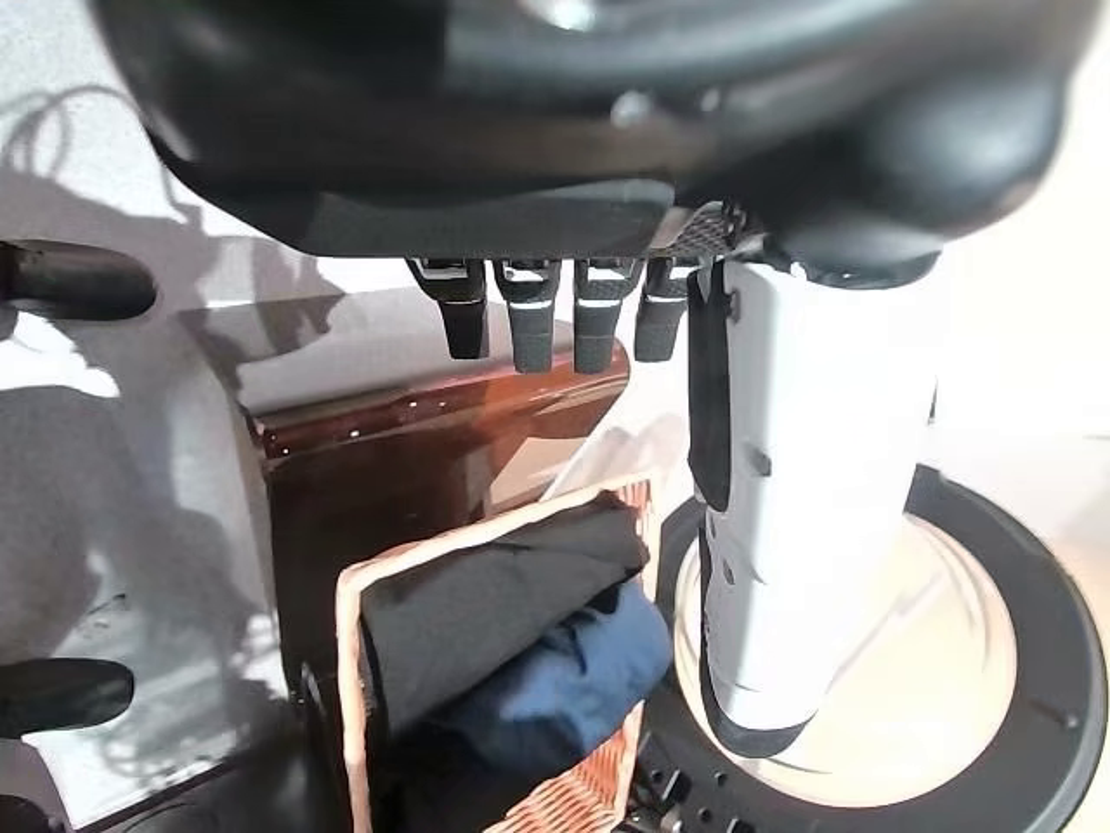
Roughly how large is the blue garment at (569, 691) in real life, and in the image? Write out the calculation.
Real span ≈ 16.1 cm
Edge pixels: (482, 758), (663, 621)
Span in pixels = √((663 − 482)² + (758 − 621)²) = 227 px
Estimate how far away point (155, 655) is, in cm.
54.8
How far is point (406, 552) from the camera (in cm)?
30.8
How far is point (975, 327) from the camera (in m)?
1.512
